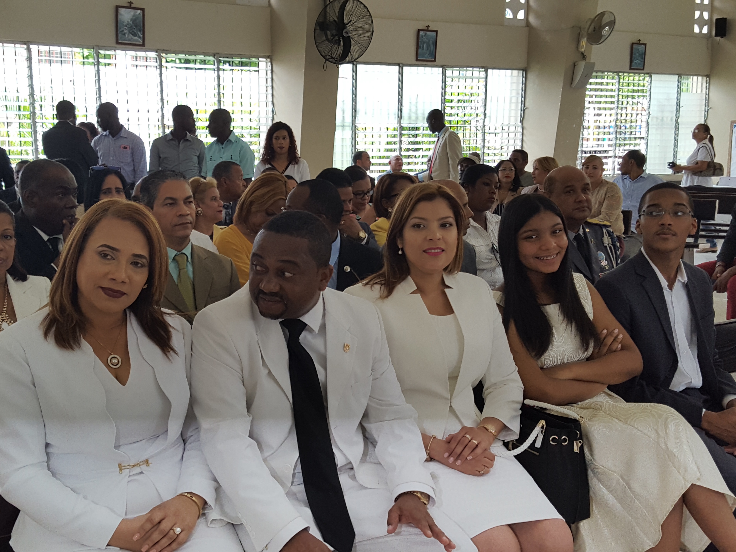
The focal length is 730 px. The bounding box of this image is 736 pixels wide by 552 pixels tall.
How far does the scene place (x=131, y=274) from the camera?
1877 mm

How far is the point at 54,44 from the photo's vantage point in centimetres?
892

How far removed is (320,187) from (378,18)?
9212mm

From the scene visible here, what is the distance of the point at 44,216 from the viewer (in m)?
3.15

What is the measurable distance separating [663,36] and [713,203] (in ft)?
27.9

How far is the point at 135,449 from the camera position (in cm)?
190

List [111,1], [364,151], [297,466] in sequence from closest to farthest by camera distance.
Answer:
[297,466] → [111,1] → [364,151]

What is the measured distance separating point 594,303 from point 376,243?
4.28ft

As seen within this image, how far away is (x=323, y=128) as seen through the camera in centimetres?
1029

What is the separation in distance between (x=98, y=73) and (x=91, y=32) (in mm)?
527

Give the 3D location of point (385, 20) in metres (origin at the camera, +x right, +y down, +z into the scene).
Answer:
(0.28, -4.07, 11.65)

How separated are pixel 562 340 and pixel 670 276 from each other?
0.60m

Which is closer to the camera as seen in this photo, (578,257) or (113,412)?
(113,412)

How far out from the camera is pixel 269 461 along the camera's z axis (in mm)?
2014

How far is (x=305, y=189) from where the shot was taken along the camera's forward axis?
316 cm

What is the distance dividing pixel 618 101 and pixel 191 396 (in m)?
14.6

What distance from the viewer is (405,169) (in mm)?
12550

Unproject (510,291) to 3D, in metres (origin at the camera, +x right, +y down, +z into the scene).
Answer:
(0.53, 0.06, 2.73)

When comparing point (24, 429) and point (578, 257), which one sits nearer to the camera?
point (24, 429)

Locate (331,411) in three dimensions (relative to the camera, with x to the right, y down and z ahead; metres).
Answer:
(-0.11, 0.39, 2.09)

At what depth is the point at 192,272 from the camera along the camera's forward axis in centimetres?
287

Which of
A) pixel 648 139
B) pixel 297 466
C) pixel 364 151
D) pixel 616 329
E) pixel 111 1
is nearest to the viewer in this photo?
pixel 297 466
